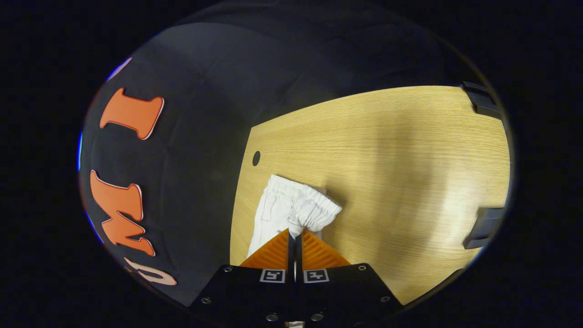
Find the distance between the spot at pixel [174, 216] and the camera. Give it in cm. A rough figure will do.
About 39cm.

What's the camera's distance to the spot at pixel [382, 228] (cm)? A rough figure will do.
Maybe 14cm.

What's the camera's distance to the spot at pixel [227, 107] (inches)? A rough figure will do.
Looks like 20in.

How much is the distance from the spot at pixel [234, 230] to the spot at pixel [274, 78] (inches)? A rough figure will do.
Estimated: 29in.

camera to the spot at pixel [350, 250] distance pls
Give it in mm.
162mm, roughly.

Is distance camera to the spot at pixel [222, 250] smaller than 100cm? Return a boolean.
True

